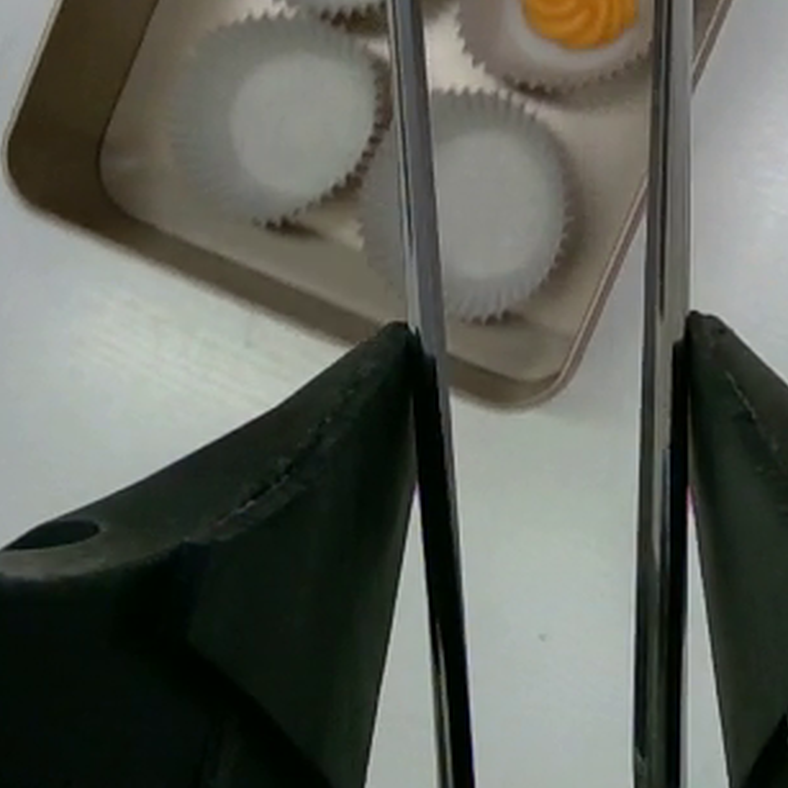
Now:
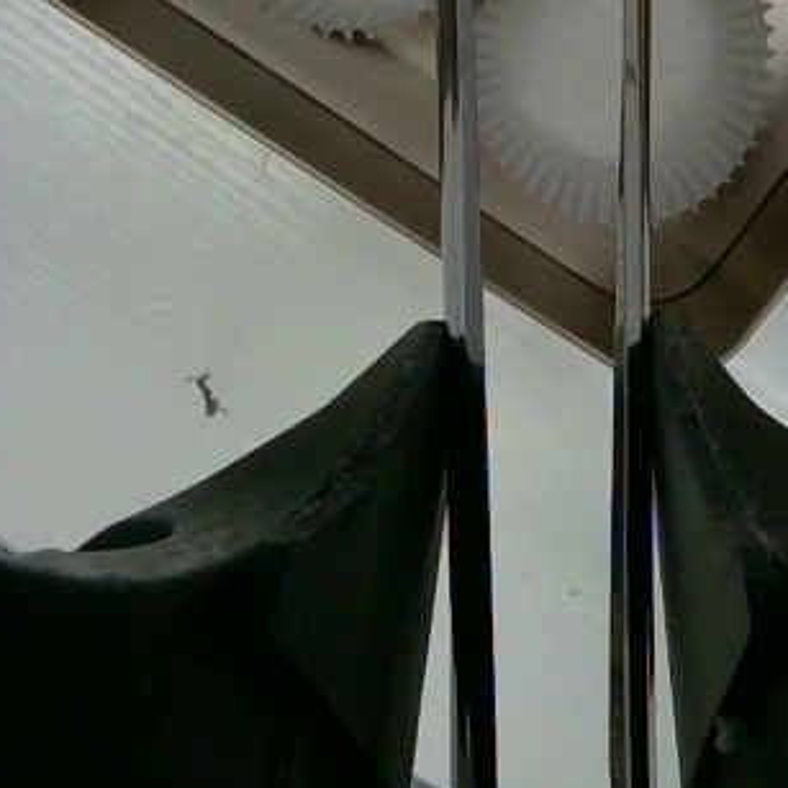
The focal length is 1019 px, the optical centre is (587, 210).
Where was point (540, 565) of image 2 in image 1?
[511, 617]
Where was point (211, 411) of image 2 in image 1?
hidden
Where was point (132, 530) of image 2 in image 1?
on the gripper
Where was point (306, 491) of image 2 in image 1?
on the gripper
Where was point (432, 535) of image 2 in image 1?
on the gripper
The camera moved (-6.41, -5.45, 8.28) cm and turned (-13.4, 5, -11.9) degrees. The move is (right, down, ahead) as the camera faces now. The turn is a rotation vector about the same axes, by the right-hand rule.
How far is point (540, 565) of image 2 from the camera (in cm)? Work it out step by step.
In image 1: (511, 617)
Lens distortion: small
Corrected for the turn = (511, 617) rotated by (13.4, -5, 11.9) degrees = (373, 333)
Parallax in y = 333 - 565 = -232 px
Pixels from centre = 333 - 210 = 123 px
Depth = (focal length · move down - pixels from centre · move ahead) / parallax = (1019 · (-5.45) - 123 · 8.28) / (-232) = (-5553.55 - 1018.44) / (-232) = -6571.99 / (-232) = 28.3 cm
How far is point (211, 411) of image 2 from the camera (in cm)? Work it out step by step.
In image 1: hidden, so can't triangulate
Depth ≈ 27.2 cm
